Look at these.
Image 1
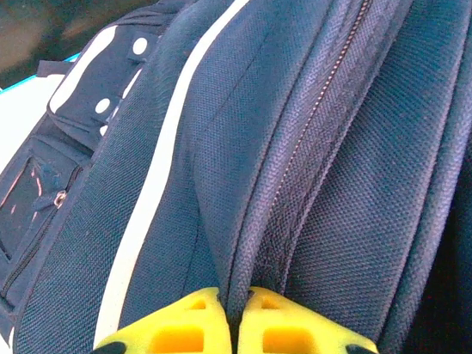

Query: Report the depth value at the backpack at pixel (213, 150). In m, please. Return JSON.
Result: {"value_m": 0.098}
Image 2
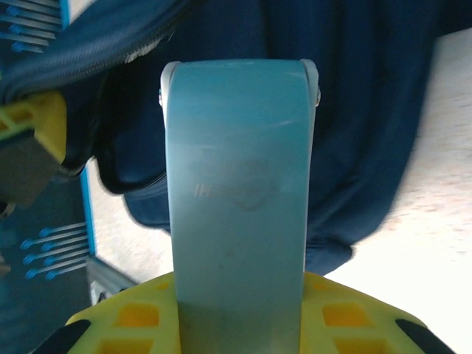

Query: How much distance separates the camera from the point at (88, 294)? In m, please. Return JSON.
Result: {"value_m": 0.780}
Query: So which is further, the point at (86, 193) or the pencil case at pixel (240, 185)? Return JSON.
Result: {"value": "point at (86, 193)"}
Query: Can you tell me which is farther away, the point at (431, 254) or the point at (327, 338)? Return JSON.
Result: {"value": "point at (431, 254)"}
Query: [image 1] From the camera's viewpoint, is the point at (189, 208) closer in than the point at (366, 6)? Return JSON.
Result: {"value": false}
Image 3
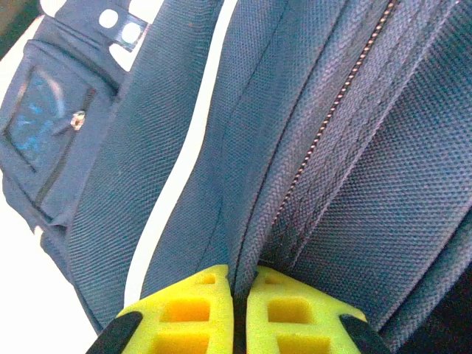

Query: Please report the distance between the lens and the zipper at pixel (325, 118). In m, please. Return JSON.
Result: {"value_m": 0.071}
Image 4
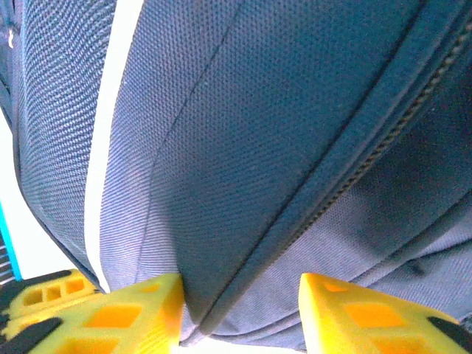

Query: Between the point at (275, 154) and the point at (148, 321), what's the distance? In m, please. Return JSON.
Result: {"value_m": 0.047}
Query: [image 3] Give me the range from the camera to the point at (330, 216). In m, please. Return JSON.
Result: {"value_m": 0.078}
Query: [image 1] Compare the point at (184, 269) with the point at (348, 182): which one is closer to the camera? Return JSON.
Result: {"value": "point at (348, 182)"}
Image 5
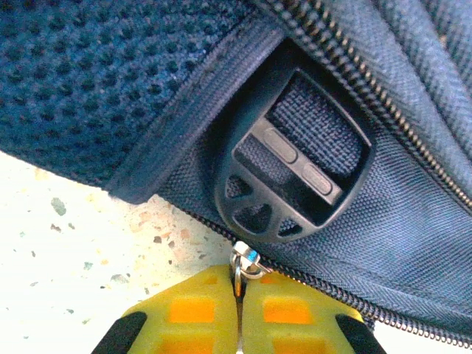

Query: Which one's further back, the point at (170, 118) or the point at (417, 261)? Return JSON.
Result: {"value": "point at (417, 261)"}
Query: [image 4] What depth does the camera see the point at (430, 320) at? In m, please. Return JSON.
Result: {"value_m": 0.061}
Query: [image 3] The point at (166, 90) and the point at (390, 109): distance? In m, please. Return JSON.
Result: {"value_m": 0.105}
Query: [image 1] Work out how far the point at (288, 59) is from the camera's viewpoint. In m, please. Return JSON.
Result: {"value_m": 0.084}
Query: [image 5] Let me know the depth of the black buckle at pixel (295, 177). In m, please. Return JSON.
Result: {"value_m": 0.060}
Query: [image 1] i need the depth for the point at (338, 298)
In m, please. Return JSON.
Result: {"value_m": 0.079}
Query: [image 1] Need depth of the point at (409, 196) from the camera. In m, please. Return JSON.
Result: {"value_m": 0.074}
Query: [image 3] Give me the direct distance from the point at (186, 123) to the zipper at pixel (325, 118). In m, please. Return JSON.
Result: {"value_m": 0.078}
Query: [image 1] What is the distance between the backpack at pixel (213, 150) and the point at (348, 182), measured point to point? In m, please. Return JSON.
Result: {"value_m": 0.039}
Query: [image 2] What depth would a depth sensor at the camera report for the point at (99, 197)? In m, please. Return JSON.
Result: {"value_m": 0.651}
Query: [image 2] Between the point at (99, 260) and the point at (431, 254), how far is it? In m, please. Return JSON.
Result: {"value_m": 0.714}
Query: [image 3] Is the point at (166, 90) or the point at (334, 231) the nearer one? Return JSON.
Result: {"value": "point at (334, 231)"}
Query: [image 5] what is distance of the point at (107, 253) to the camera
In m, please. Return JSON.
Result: {"value_m": 0.086}
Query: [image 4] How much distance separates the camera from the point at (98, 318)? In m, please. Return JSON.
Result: {"value_m": 0.067}
